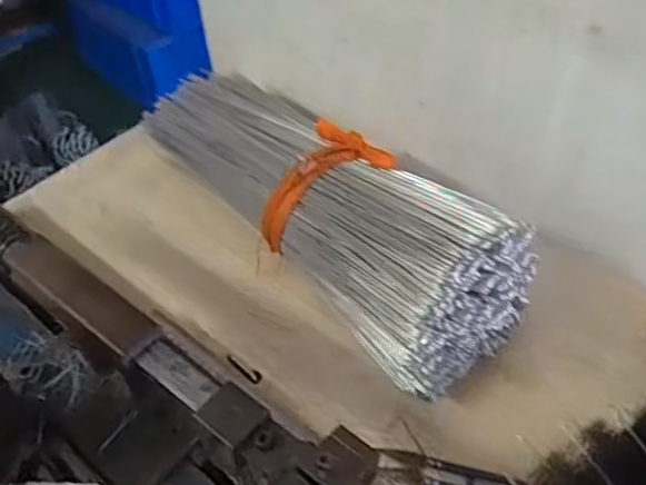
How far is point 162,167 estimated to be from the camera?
765 millimetres

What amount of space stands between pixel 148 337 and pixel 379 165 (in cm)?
30.8

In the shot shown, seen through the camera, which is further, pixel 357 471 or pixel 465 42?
pixel 465 42

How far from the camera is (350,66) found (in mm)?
739

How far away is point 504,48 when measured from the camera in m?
0.575

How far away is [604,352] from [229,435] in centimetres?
37.6

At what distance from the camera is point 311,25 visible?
0.733m

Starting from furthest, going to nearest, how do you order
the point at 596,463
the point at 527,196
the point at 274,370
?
the point at 527,196, the point at 274,370, the point at 596,463

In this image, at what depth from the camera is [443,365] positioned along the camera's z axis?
0.523 m

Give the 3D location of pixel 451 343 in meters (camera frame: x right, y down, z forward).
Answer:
(0.101, 0.079, 0.519)

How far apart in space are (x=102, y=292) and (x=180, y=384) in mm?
92

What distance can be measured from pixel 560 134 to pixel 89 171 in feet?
1.696

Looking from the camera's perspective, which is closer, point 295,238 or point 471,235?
point 471,235

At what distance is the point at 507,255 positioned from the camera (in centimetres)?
54.1

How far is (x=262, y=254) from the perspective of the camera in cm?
64.9

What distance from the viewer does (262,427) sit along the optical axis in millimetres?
359

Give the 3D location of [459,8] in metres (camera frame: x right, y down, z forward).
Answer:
(0.120, -0.206, 0.584)

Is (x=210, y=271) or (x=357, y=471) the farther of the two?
(x=210, y=271)

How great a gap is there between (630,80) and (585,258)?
0.633ft

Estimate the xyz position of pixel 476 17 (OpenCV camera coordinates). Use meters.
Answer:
(0.134, -0.196, 0.577)

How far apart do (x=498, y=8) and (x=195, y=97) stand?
13.85 inches

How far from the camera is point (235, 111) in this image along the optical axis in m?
0.722

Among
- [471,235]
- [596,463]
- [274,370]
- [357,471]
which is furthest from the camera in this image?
[274,370]
